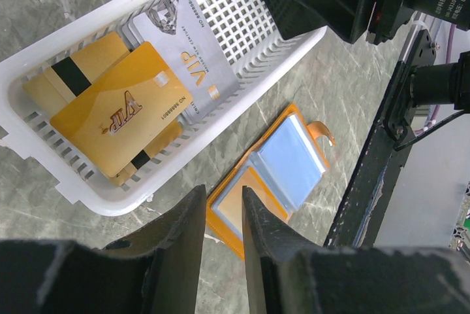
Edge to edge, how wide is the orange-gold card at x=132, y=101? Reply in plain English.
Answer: Maybe 5.3 cm.
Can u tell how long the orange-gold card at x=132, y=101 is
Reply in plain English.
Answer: Estimated 8.4 cm.
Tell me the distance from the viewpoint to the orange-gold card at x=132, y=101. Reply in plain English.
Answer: I'd estimate 19.7 cm.
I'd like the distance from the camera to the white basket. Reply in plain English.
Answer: Somewhere near 28.6 cm.
